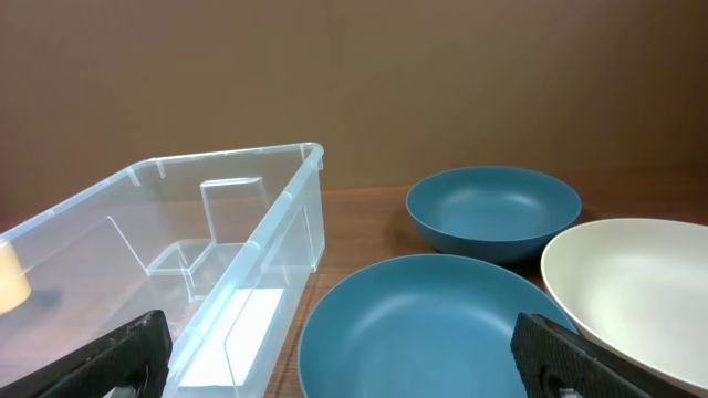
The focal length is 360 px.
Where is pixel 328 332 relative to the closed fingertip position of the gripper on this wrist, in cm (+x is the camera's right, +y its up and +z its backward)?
(-1.9, -7.8, -20.6)

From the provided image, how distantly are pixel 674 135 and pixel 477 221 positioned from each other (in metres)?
0.338

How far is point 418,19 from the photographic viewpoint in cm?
50.5

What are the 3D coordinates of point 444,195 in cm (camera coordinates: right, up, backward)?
(13.3, 0.4, -51.2)

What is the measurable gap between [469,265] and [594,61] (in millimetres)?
383

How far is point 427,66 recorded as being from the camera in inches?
21.00

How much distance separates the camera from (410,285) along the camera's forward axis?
0.346m

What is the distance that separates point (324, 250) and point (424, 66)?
30.7 cm

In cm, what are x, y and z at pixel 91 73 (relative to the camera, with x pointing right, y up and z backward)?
(-45.1, 21.7, -61.8)

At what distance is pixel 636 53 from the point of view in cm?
48.7

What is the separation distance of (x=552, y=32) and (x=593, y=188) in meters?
0.227

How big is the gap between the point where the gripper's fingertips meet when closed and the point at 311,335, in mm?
208

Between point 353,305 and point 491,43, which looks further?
point 491,43

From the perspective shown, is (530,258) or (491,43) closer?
(530,258)

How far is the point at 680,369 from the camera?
260 mm

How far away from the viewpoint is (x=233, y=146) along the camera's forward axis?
2.109ft

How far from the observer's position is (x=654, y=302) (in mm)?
315

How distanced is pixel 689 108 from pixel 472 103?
30.0 centimetres

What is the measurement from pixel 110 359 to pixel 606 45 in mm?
626

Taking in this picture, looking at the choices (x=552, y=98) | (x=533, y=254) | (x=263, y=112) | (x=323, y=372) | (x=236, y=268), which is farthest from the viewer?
(x=263, y=112)

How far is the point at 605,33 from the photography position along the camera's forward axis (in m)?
0.481

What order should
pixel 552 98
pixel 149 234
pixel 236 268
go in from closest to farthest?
pixel 236 268
pixel 149 234
pixel 552 98

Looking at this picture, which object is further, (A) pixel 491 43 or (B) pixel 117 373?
(A) pixel 491 43

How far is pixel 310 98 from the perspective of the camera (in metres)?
0.582

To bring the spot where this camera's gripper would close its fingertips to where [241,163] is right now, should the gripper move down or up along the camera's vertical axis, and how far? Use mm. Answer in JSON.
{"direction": "up", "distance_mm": 81}

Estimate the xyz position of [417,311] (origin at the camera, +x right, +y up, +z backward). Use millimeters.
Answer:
(64, -108, -340)

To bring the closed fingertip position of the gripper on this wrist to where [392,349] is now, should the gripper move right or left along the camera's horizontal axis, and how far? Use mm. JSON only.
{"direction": "right", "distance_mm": 37}
